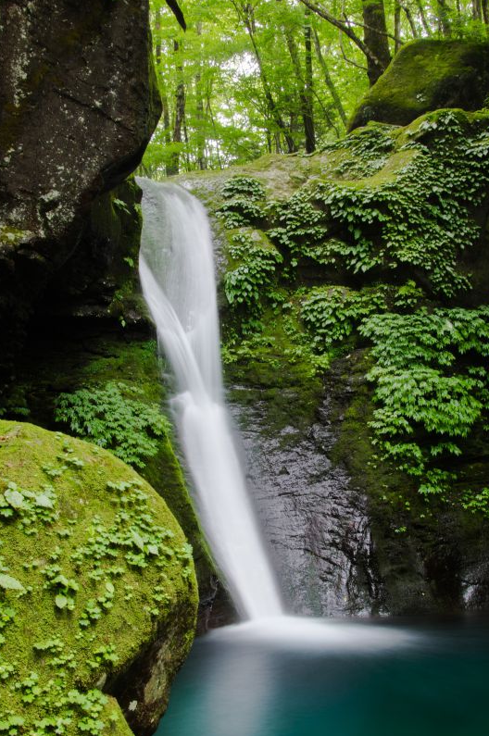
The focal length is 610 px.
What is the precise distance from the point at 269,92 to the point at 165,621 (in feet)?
55.3

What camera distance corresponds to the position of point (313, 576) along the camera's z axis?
25.4 feet

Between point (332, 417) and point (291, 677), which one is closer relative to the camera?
point (291, 677)

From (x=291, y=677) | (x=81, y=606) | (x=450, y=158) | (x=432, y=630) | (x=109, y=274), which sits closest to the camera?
(x=81, y=606)

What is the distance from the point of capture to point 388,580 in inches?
303

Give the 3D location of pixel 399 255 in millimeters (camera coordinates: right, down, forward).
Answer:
(2469, -1763, 9766)

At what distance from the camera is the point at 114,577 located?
10.2ft

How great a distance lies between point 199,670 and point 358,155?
979 cm

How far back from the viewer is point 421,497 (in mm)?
8216

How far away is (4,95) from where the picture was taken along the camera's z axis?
6.01 m

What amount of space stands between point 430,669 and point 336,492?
9.24ft

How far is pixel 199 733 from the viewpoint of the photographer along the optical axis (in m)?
4.88

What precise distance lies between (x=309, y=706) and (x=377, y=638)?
5.86 feet

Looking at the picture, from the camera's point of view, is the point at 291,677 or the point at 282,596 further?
the point at 282,596

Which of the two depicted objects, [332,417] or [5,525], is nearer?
[5,525]

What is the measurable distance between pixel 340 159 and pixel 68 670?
11.3 m

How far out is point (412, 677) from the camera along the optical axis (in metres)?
5.81

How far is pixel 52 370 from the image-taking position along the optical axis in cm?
769

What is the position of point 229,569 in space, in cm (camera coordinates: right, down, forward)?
(-19, 258, 756)

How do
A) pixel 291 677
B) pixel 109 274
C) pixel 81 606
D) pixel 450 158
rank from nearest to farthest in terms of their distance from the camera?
pixel 81 606 → pixel 291 677 → pixel 109 274 → pixel 450 158

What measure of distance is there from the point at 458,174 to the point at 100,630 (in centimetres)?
961

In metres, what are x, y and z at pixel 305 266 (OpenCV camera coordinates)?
(1.03, -1.68, 10.44)

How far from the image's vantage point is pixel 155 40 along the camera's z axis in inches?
718
